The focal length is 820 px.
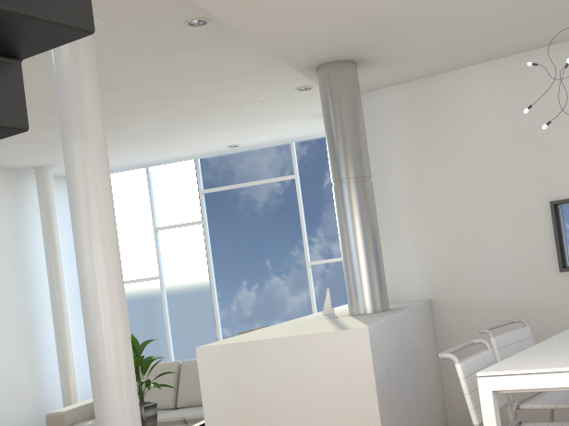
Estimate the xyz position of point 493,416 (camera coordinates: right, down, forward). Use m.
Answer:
(0.60, 0.59, 2.31)

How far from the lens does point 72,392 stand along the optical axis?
7517 mm

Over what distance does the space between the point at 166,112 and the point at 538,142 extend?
275cm

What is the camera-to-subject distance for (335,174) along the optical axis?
4389mm

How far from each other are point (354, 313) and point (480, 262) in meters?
0.97

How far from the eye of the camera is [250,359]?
3388 millimetres

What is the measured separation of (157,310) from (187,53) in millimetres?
4273

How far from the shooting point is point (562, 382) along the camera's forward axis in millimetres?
2197

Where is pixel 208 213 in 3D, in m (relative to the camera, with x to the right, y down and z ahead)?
(-0.75, 0.00, 8.30)

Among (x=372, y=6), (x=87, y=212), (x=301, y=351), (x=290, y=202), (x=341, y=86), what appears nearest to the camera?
(x=87, y=212)

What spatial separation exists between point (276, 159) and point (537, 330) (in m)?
3.99

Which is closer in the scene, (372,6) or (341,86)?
(372,6)

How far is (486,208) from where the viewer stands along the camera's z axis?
480 centimetres

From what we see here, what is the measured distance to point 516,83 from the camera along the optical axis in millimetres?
4694

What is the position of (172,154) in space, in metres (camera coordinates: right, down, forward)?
(-1.05, -0.55, 7.90)

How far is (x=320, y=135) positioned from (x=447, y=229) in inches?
121

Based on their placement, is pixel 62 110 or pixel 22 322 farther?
pixel 22 322

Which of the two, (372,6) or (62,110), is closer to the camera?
(62,110)

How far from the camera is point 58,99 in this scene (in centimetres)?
290

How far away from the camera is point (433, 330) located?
4.92 m

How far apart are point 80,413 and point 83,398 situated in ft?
6.53

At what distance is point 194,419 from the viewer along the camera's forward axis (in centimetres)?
519

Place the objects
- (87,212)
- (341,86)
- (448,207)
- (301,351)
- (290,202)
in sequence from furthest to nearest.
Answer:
1. (290,202)
2. (448,207)
3. (341,86)
4. (301,351)
5. (87,212)
